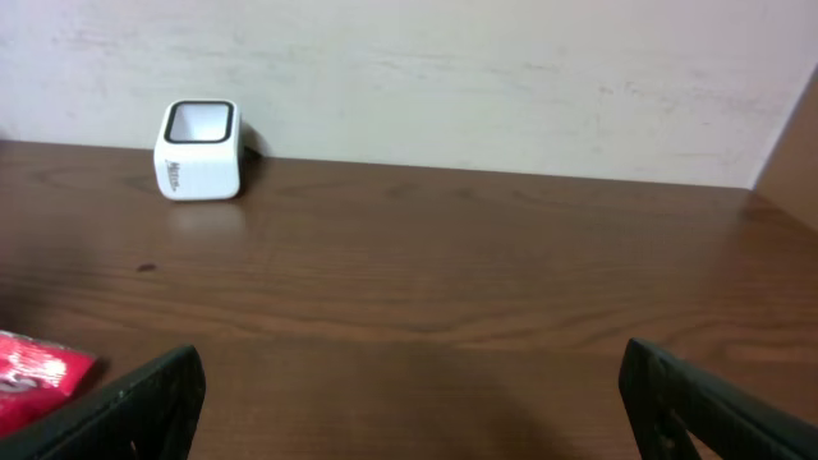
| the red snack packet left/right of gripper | Left. |
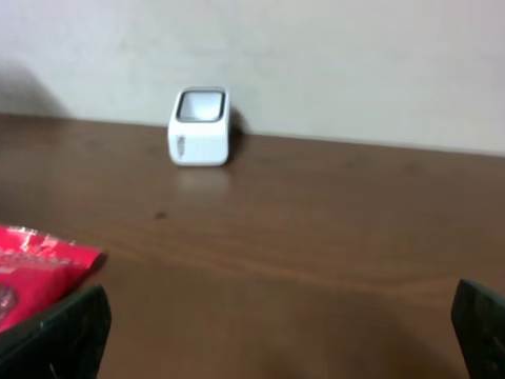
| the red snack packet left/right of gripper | Left. |
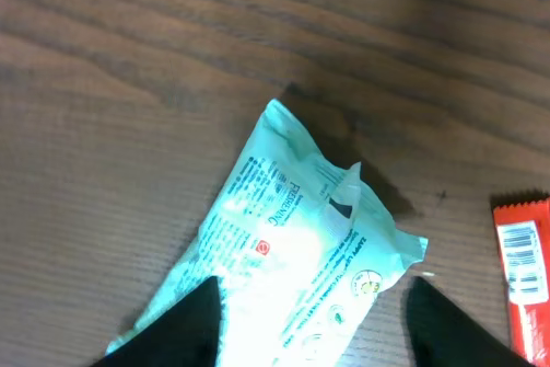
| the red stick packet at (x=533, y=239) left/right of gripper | Right. |
